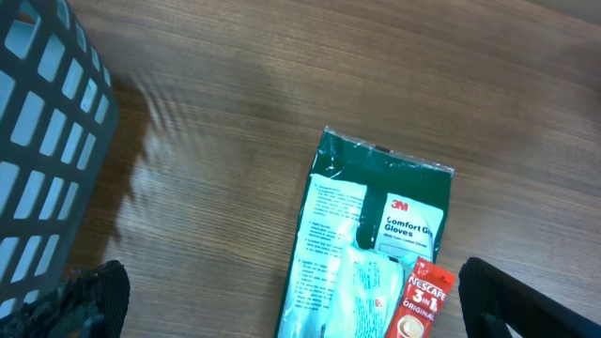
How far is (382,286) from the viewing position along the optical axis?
0.232 metres

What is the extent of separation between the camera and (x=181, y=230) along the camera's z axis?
265mm

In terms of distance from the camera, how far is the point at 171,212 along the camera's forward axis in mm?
267

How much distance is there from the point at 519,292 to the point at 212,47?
0.311m

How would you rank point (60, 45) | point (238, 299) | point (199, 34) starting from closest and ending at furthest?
point (60, 45), point (238, 299), point (199, 34)

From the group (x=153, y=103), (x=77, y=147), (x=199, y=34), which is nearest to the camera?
(x=77, y=147)

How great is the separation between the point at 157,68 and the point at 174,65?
1.6cm

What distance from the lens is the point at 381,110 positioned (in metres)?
0.317

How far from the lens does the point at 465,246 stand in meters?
0.299

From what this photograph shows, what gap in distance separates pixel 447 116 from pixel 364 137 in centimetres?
9.8

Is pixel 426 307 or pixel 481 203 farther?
pixel 481 203

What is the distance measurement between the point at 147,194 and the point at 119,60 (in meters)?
0.134

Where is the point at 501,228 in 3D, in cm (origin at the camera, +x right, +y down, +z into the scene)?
(20.6, 6.0, 30.9)

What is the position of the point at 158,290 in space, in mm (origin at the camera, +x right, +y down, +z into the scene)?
(-119, 101, 252)

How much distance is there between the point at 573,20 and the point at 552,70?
0.086m

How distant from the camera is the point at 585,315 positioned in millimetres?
303

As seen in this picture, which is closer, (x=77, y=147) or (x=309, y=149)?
(x=77, y=147)

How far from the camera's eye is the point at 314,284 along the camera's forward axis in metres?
0.256

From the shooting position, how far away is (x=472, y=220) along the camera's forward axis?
307 millimetres

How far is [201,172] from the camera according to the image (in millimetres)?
278

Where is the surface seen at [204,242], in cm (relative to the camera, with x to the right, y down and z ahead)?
(-8.4, 6.4, 26.5)

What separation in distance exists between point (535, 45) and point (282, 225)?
0.374 metres

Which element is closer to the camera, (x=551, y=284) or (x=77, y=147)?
(x=77, y=147)
